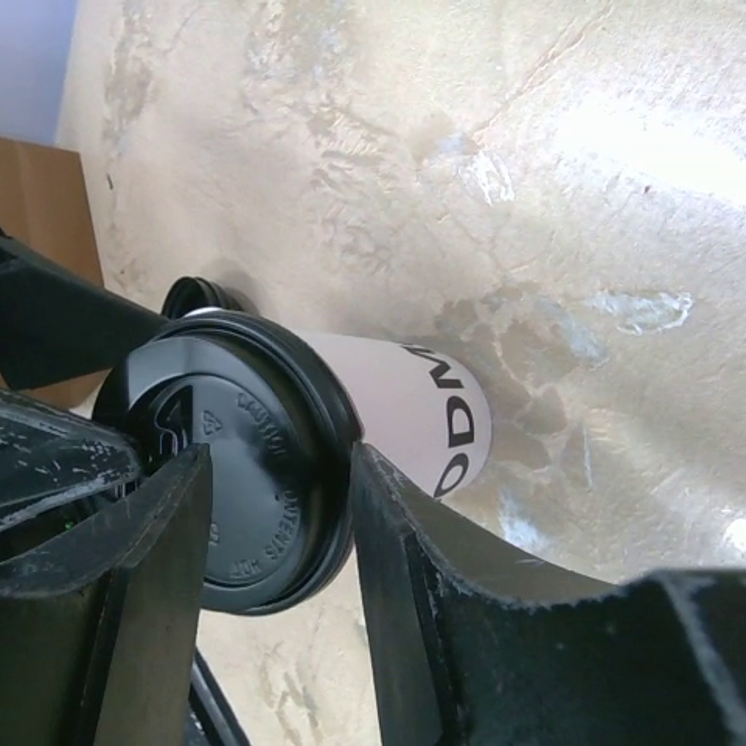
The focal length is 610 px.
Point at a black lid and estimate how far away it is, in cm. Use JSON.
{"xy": [232, 381], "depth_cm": 15.8}
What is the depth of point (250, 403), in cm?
15.5
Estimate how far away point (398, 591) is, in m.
0.09
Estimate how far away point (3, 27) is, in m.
0.55
